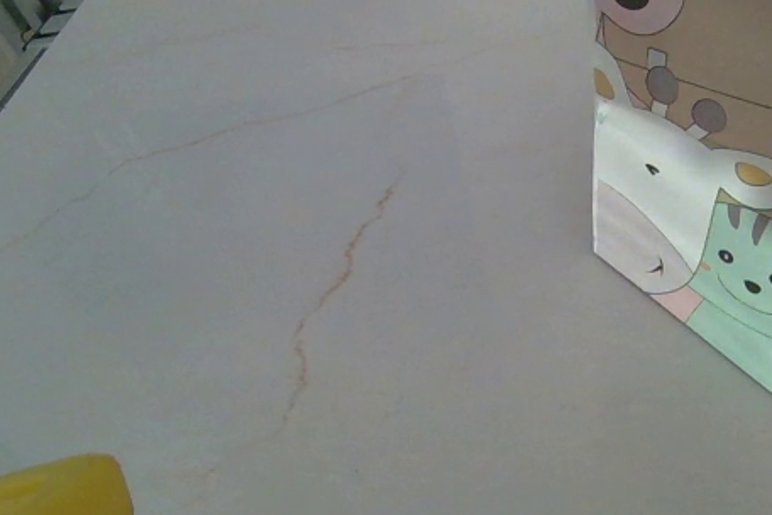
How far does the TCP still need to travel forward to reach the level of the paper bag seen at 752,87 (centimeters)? 5.6 cm
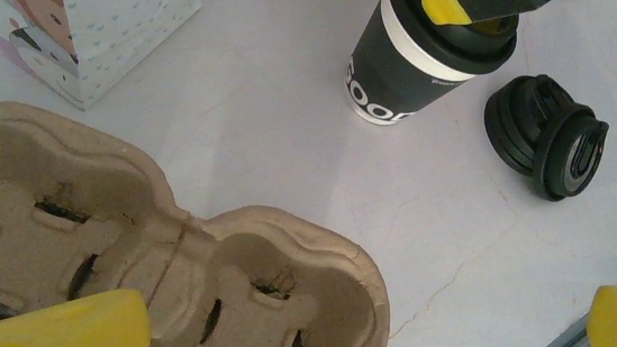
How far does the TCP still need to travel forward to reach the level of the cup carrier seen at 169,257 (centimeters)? 7.5 cm
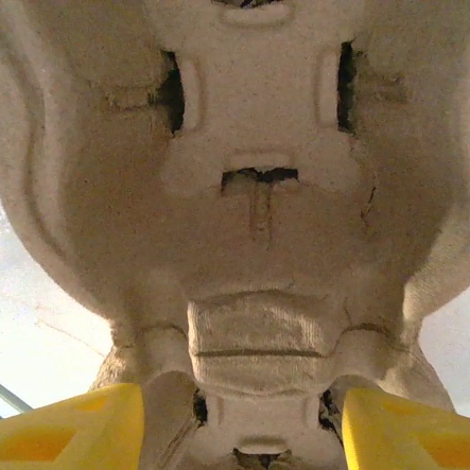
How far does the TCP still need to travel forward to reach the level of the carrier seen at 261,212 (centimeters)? 3.4 cm
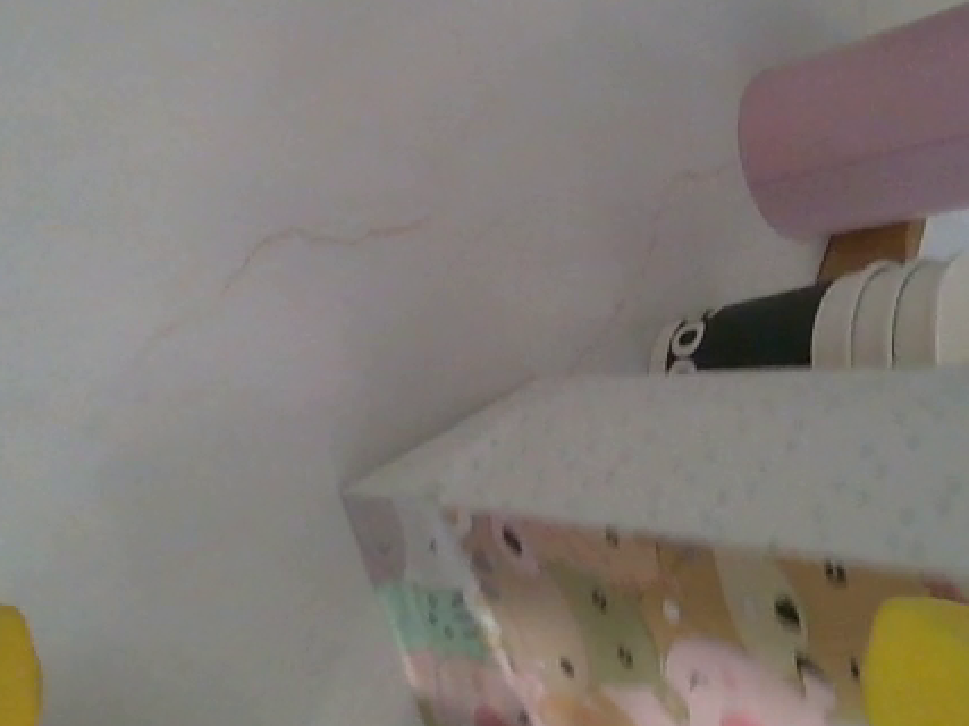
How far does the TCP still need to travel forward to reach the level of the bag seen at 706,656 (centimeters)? 8.9 cm
